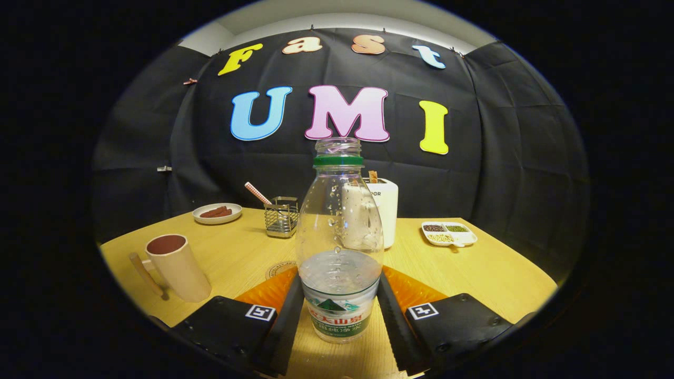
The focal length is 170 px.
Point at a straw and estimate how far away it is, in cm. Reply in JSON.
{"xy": [249, 186], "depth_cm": 38.3}
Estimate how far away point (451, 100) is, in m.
0.59
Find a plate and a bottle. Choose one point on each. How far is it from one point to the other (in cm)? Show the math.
Plate: at (464, 238), depth ≈ 36.7 cm
Bottle: at (340, 236), depth ≈ 9.7 cm
Offset in the image plane ≈ 34.8 cm
Depth offset = 36.7 − 9.7 = 27.0 cm
Straight-line distance = √(offset in the image plane² + depth offset²) = √(34.8² + 27.0²) = 44.0 cm
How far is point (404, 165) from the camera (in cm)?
65.1
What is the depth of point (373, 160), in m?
0.65
